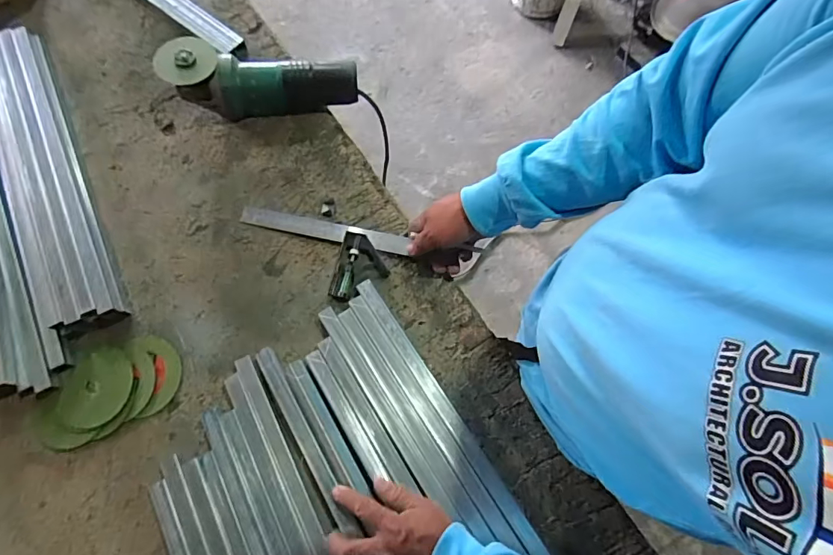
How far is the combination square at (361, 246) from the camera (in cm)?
60.7
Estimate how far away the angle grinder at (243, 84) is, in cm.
65.9
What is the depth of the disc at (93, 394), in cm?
56.8
